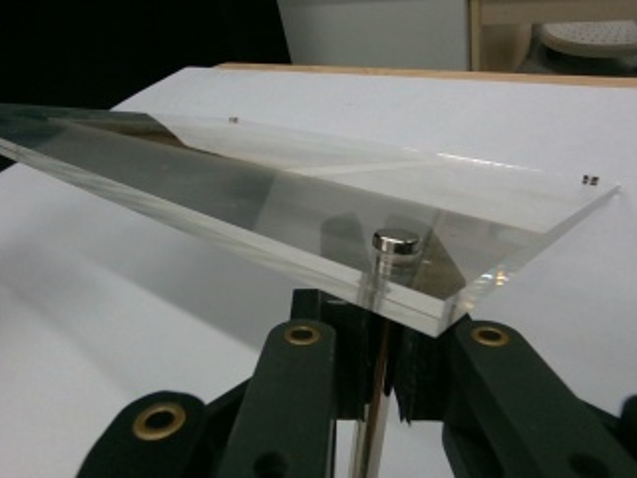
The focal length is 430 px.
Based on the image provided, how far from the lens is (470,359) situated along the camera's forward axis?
63 mm

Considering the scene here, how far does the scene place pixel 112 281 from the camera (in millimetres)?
287

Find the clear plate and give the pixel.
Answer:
(291, 190)

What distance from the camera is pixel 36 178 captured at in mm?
453

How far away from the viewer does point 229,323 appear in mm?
234

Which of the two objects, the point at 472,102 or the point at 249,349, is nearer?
the point at 249,349

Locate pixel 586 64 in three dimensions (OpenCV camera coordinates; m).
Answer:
(0.983, -0.639, 1.545)

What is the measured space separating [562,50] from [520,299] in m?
1.74

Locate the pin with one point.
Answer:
(393, 243)

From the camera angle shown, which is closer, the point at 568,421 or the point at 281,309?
the point at 568,421

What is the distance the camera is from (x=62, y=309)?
277 millimetres

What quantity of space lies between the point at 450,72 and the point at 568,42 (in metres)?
1.46

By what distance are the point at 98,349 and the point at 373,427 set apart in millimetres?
208

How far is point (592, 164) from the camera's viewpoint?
0.848 feet

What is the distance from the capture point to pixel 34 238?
357mm

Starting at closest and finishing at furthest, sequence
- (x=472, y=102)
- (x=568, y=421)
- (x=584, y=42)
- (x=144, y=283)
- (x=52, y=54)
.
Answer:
(x=568, y=421)
(x=144, y=283)
(x=472, y=102)
(x=52, y=54)
(x=584, y=42)

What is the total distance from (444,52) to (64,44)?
1.05 meters

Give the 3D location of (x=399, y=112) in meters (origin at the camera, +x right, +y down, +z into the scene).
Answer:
(0.070, -0.108, 0.369)

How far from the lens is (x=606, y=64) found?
1.51 m
